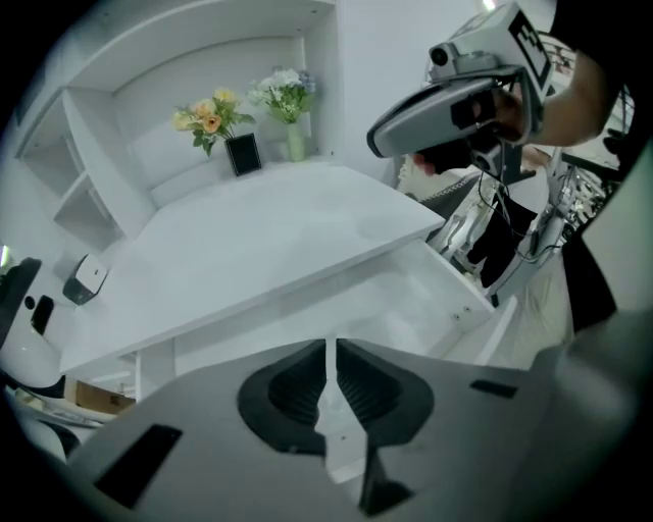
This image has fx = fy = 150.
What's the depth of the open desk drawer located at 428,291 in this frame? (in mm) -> Looks like 292 mm.
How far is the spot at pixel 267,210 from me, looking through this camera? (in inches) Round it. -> Roughly 11 in.
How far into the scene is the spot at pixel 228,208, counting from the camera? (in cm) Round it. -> Its depth is about 30 cm.
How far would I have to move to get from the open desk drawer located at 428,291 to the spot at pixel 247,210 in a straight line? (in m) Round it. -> I get 0.41 m.
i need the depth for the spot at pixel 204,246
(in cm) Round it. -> 21 cm, roughly.
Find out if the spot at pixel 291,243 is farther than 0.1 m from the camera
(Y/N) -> Y.
